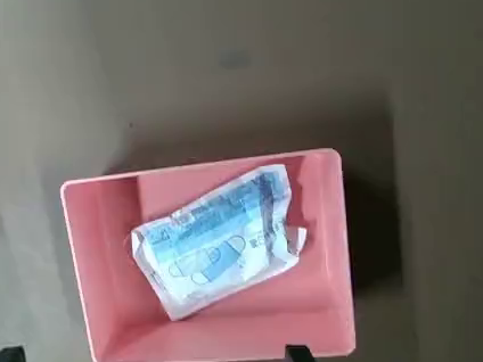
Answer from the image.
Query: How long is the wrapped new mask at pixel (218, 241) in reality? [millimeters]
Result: 210 mm
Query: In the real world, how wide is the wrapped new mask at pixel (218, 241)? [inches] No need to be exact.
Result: 5 in
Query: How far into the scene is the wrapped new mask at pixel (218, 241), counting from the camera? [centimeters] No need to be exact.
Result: 58 cm
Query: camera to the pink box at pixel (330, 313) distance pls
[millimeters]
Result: 588 mm
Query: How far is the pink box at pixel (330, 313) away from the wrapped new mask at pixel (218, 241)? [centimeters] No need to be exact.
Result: 18 cm
